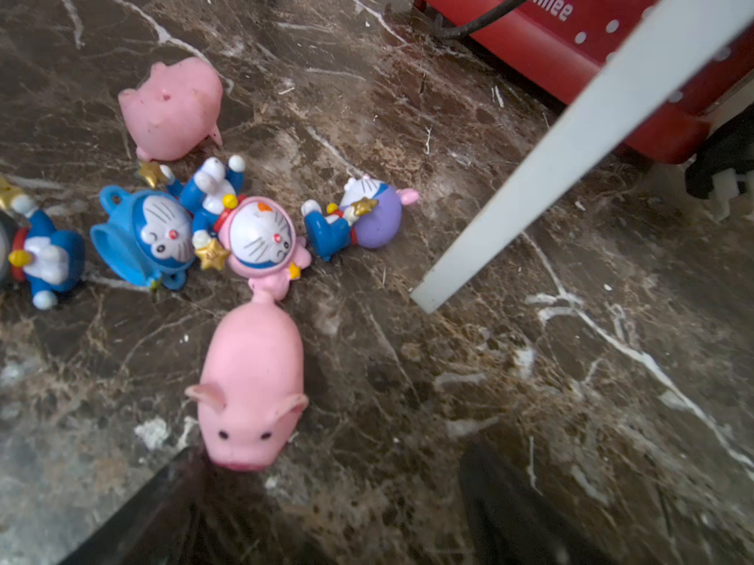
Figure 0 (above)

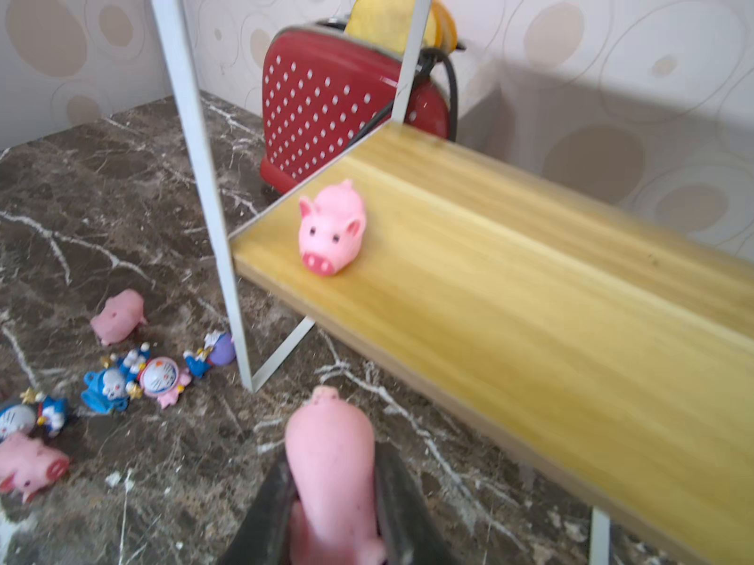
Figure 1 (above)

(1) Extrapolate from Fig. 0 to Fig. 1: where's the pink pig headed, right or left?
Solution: right
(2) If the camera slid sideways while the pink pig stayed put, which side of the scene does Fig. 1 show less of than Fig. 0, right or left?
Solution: right
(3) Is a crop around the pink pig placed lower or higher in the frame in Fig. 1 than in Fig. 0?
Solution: lower
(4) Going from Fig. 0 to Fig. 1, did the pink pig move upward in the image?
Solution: no
